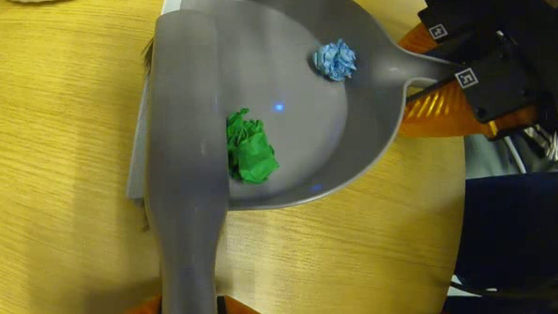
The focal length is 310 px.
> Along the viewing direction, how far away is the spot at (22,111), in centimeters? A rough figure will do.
15 centimeters
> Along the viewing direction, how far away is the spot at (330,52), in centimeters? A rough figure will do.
20 centimeters
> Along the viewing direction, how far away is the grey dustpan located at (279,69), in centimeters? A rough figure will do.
21 centimeters
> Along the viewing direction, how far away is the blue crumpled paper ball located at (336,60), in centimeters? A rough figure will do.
20 centimeters
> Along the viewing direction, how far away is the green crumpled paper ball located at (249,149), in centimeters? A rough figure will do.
16 centimeters
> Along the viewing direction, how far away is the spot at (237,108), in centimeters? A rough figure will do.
19 centimeters
